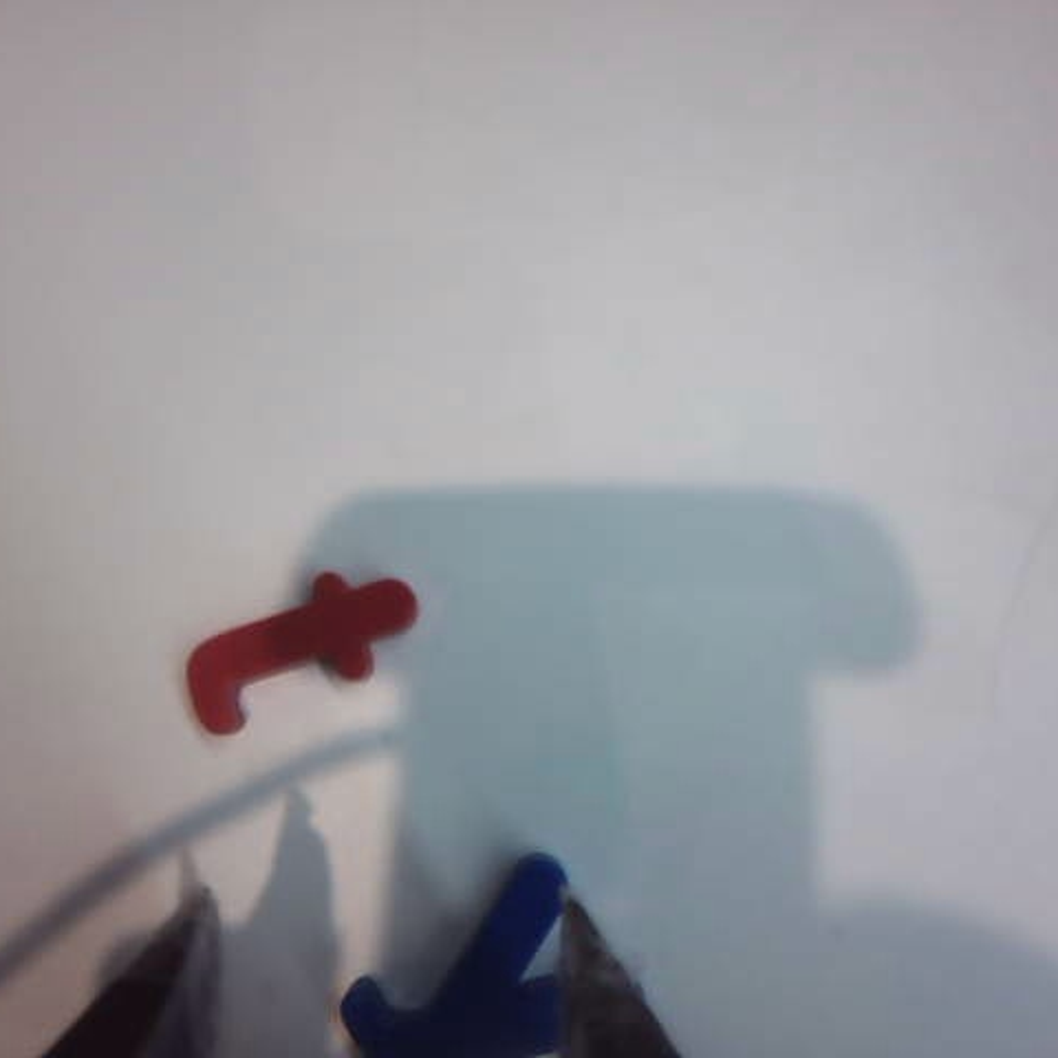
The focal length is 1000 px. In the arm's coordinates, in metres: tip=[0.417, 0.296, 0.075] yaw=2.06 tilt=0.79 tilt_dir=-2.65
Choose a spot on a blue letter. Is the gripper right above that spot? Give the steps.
Blue letter: at (459, 981)
Going straight down, the gripper lands at: (410, 878)
Error right in the image ~ 0.006 m
Error up in the image ~ -0.011 m
Image right, in the arm's axes = (cos(yaw), sin(yaw)) = (cos(2.06), sin(2.06)) = (-0.470, 0.883)
Image up, in the arm's axes = (-sin(yaw), cos(yaw)) = (-0.883, -0.470)
Move = error right * image right + error up * image up = 0.006 * (-0.470, 0.883) + (-0.011) * (-0.883, -0.470) = (0.007, 0.010) m
Target = tip + move = (0.417, 0.296) + (0.007, 0.010) = (0.424, 0.306) m
Distance to move = sqrt(0.007**2 + 0.010**2) = 0.012 m
Lined up (within 0.02 m)? 0.012 < 0.02, so yes
